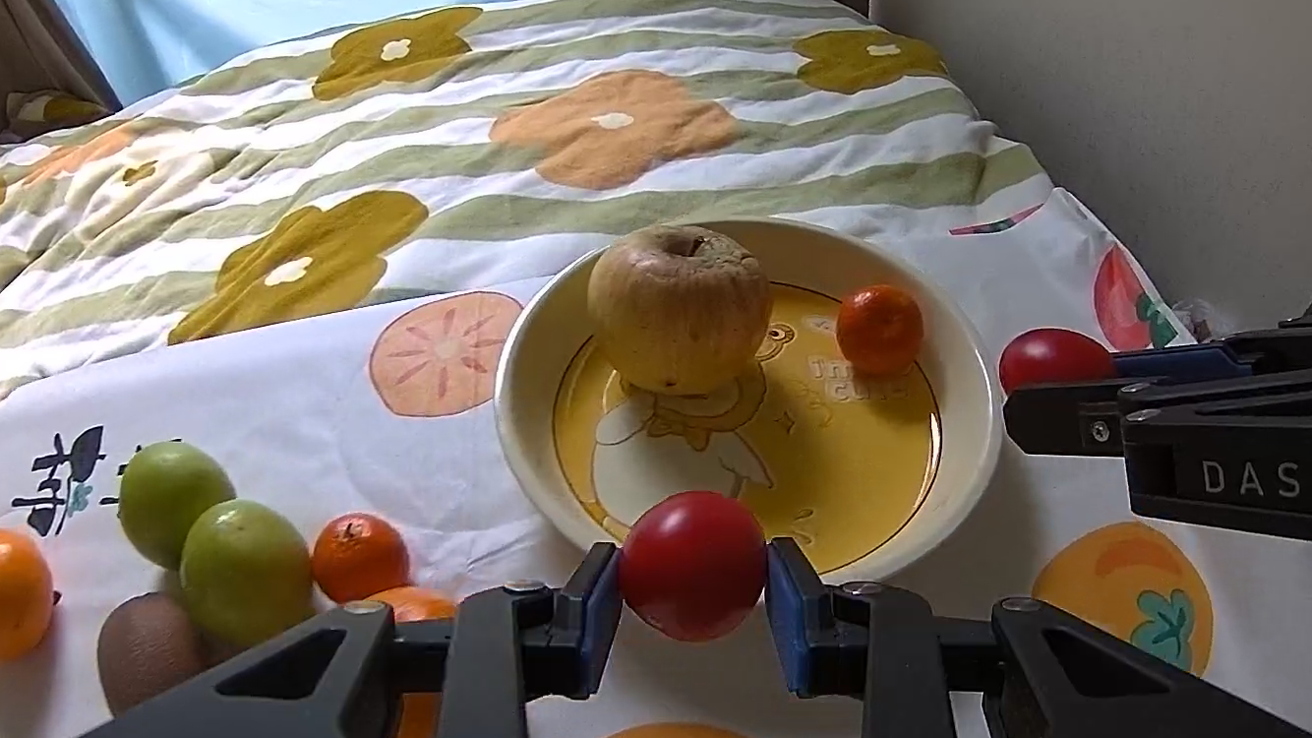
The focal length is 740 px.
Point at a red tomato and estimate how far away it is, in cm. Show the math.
Position in the image: (694, 565)
Edge pixels: (642, 619), (750, 512)
Apparent size = sqrt((750 - 642)^2 + (619 - 512)^2) = 152 px
Physical size ≈ 3.0 cm
Depth = focal length * physical size / apparent size = 740 * 3.0 / 152 = 14.6 cm
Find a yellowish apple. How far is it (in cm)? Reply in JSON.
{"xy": [680, 307], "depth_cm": 26.5}
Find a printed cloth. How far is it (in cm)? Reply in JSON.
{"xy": [434, 400], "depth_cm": 31.7}
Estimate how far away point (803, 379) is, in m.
0.318
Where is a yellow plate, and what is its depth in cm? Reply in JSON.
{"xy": [522, 440], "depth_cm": 26.4}
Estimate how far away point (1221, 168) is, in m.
0.660
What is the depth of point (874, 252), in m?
0.332
